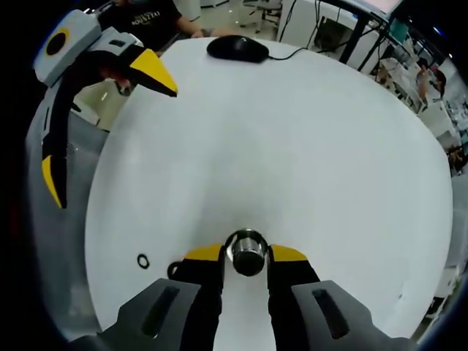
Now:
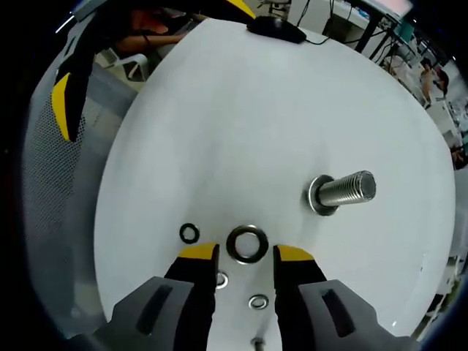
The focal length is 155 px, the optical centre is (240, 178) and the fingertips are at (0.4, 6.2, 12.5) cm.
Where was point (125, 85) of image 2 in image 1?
[96, 127]
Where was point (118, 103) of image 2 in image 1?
[93, 142]
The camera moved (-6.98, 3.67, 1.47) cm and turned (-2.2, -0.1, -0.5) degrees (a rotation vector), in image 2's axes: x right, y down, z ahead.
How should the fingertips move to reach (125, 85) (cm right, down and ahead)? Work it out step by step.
Same point in image 1: (96, 127)
Lens distortion: too large to triangulate
Depth by eye ≈ 14.3 cm
Right of the camera ≈ -16.2 cm
Down from the camera ≈ -13.2 cm
Offset = (right, down, depth) - fingertips = (-16.2, -13.2, 14.3) - (0.4, 6.2, 12.5) = (-16.6, -19.4, 1.8) cm
Is that point where the fingertips would close? no
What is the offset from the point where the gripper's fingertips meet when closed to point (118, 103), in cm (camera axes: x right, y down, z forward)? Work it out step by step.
Same point in image 1: (93, 142)
Lens distortion: too large to triangulate
Depth by eye ≈ 15.0 cm
Right of the camera ≈ -17.3 cm
Down from the camera ≈ -10.7 cm
Offset = (right, down, depth) - fingertips = (-17.3, -10.7, 15.0) - (0.4, 6.2, 12.5) = (-17.7, -16.9, 2.5) cm
Is that point where the fingertips would close? no
